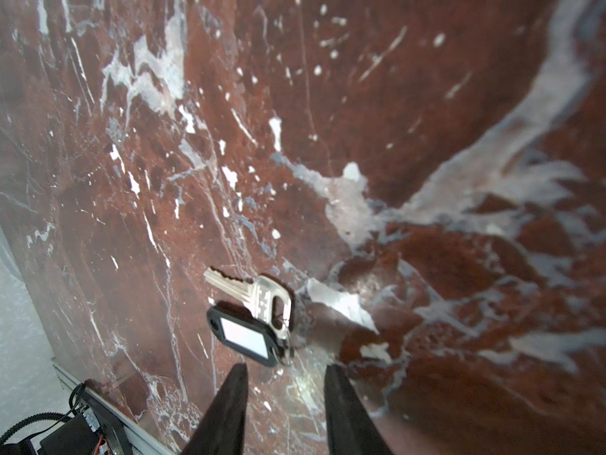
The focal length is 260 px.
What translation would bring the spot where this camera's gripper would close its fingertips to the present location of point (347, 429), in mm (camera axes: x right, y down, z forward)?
(20, -5, -30)

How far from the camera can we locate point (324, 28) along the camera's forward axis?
7.1cm

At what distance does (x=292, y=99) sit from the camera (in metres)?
0.080

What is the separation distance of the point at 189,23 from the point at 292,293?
0.340 ft

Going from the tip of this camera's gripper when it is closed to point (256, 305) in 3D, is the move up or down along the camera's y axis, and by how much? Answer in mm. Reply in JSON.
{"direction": "up", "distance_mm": 19}

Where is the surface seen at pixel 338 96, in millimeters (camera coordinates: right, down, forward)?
(10, -34, 73)

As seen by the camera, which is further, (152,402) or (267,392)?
(152,402)

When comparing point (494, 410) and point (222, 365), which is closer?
point (494, 410)

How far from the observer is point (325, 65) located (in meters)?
0.073

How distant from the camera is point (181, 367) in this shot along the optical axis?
0.569 ft

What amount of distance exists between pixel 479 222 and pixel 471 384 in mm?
44

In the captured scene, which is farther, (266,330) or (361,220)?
(266,330)

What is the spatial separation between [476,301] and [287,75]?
7.9 centimetres

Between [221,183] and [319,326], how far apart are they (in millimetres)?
67

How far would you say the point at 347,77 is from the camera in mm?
71

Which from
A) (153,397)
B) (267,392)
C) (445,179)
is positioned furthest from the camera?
(153,397)

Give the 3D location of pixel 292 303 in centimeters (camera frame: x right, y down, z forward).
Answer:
(-0.5, 2.8, 10.3)

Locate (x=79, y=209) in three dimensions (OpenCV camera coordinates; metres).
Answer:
(-0.190, -0.015, 0.202)

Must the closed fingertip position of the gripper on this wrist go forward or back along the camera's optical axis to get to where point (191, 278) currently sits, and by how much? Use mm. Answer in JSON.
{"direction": "forward", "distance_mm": 44}

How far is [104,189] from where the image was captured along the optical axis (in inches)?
6.61

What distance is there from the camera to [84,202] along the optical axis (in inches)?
7.60

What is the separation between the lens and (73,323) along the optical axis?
324 mm

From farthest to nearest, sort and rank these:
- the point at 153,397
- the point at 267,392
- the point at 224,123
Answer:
the point at 153,397 → the point at 267,392 → the point at 224,123

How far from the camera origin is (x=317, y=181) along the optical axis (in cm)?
8.3

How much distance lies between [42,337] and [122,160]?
688mm

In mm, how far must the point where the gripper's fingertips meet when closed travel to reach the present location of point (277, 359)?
19

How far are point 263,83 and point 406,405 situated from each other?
11.0 cm
